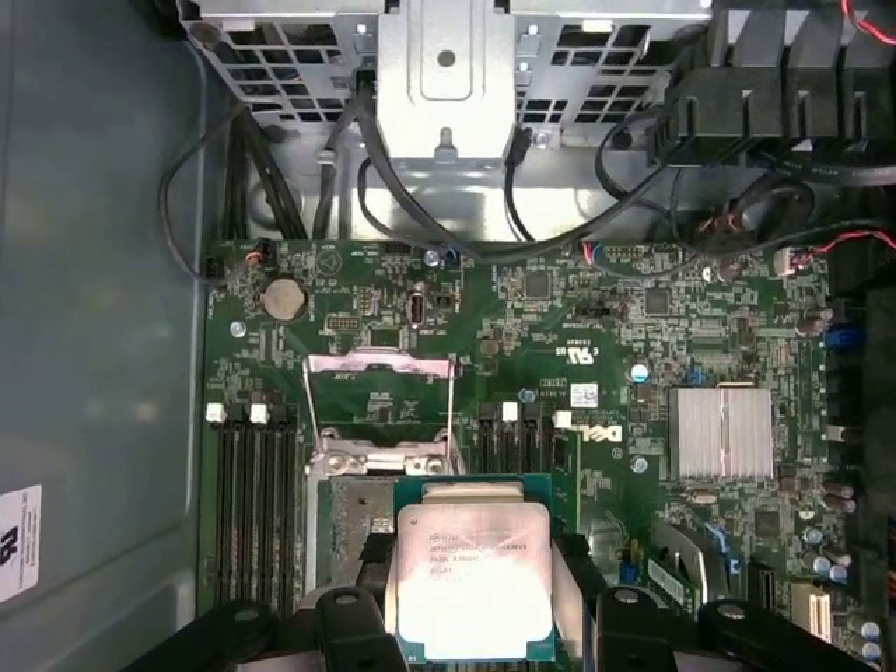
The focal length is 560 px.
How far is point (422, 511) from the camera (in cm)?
15.5
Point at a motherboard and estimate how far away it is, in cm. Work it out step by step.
Pixel: (664, 398)
Opposite edges: (205, 413), (828, 454)
Span in the image = sqrt((828 - 205)**2 + (454 - 413)**2) = 624 px
Physical span ~ 29.3 cm
Distance = focal length * physical span / span in the image = 560 * 29.3 / 624 = 26.3 cm
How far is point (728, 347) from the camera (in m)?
0.267
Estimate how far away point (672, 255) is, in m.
0.270
